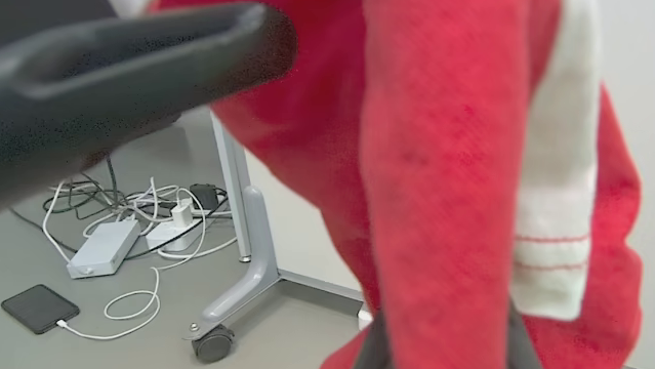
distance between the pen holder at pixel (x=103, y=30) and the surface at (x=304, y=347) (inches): Not in the image.
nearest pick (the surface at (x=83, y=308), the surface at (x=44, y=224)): surface at (x=83, y=308)
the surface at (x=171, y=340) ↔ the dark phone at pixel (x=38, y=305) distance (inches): 13
